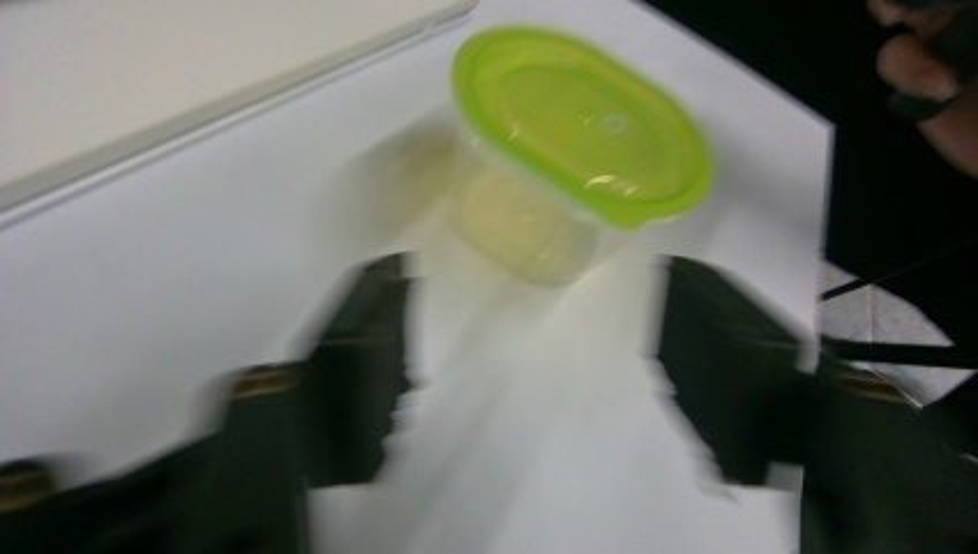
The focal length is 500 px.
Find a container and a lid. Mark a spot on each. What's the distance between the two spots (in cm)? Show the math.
Container: at (584, 165), depth ≈ 17.1 cm
Lid: at (552, 100), depth ≈ 19.1 cm
Gap across the image ≈ 3.0 cm
Depth gap = 19.1 − 17.1 = 2.0 cm
Distance = √(gap across the image² + depth gap²) = √(3.0² + 2.0²) = 3.6 cm
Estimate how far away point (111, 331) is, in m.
0.144
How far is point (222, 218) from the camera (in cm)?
17.9
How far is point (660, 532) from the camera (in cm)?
16.4
